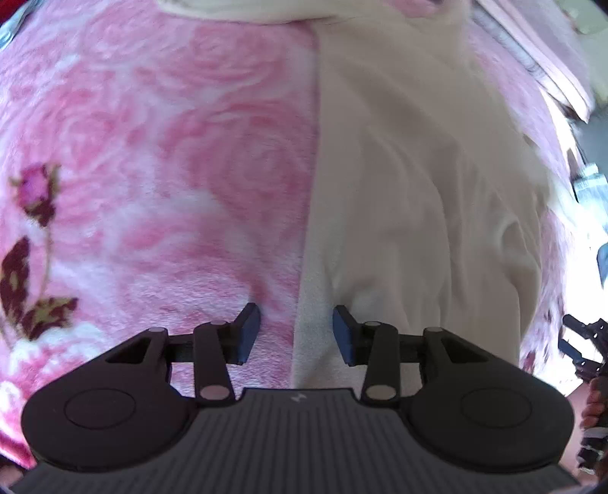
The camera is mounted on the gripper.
The point at x=132, y=235 lies at roughly 14.2cm from the camera.
In the depth comparison of the point at x=141, y=339 and the pink rose-patterned blanket near x=151, y=160, the closer one is the point at x=141, y=339.
The point at x=120, y=221 is at a depth of 14.1cm.
The real-world distance between the point at x=110, y=135 and the pink rose-patterned blanket near x=151, y=160 is approximately 3.9cm.
Relative to the camera, the point at x=122, y=90 sits at a depth of 15.3cm.
Of the point at x=79, y=307 and the point at x=110, y=135, the more remote from the camera is the point at x=110, y=135.
